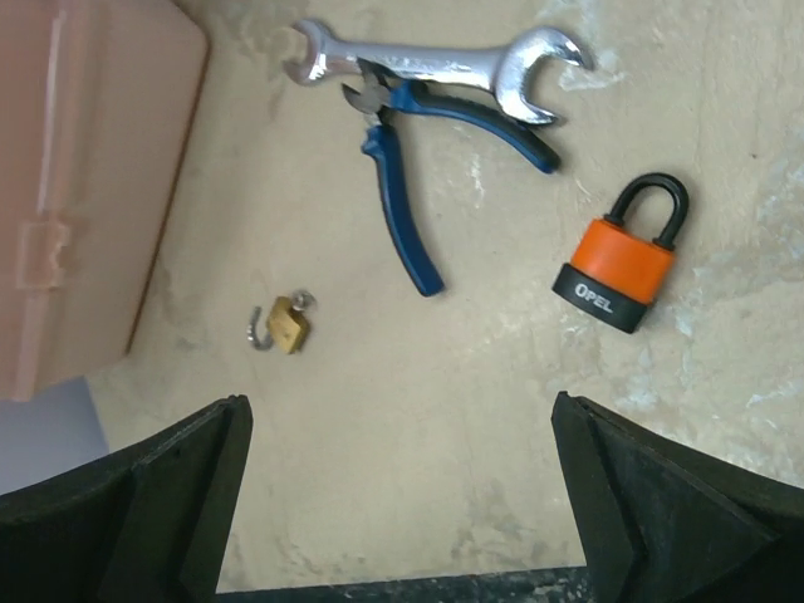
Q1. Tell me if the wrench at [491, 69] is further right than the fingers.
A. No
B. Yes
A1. B

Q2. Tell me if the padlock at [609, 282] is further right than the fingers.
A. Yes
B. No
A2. A

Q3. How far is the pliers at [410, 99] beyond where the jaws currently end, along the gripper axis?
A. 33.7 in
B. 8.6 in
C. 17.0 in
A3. B

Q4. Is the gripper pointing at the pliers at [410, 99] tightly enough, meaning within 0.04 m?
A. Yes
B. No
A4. A

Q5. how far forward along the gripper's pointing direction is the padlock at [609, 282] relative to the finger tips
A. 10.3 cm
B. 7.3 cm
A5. A

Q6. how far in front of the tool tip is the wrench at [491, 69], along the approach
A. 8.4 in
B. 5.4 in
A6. A

